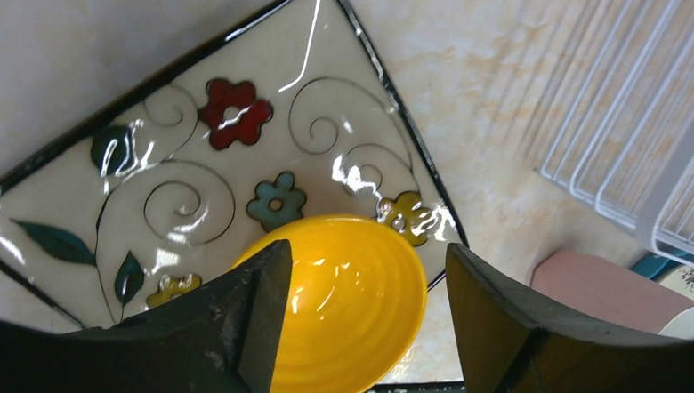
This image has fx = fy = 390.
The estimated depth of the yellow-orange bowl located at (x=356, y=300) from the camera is 25.3 centimetres.
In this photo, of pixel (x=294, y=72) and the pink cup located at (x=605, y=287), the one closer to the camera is pixel (x=294, y=72).
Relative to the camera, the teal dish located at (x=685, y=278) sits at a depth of 42.8 centimetres.
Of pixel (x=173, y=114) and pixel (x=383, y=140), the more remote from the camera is pixel (x=383, y=140).
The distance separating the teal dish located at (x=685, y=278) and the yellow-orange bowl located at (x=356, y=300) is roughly 43.2 centimetres.
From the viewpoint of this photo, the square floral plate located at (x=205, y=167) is 20.9 centimetres away.
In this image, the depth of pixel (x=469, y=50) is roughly 25.3 centimetres.
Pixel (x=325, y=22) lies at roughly 19.8 centimetres from the camera.
